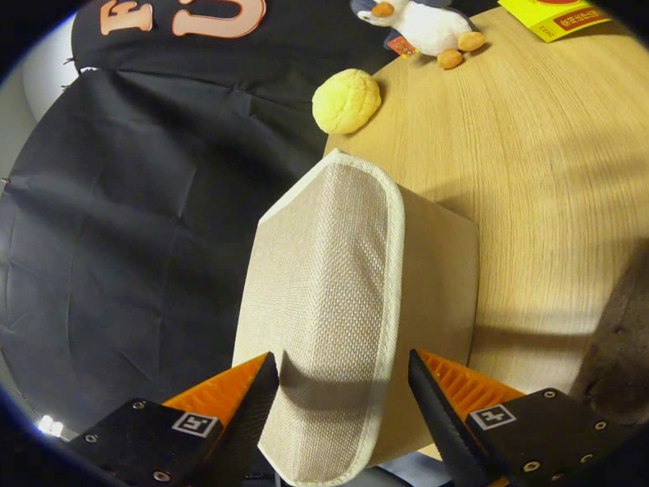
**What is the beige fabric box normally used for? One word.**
Storage

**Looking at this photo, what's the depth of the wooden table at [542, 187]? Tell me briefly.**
Maybe 181 mm.

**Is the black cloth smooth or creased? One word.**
Creased

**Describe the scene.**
A gripper with two black and orange fingers is positioned around a beige fabric box on a light wooden table. A round yellow object, a plush toy and a yellow and red package lie farther along the table. Black cloth covers the area to the left, with some large orange letters at the top.

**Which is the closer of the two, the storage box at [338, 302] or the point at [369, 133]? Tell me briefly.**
The storage box at [338, 302], by the look of it.

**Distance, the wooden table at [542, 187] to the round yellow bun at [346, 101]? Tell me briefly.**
Best guess: 398 mm.

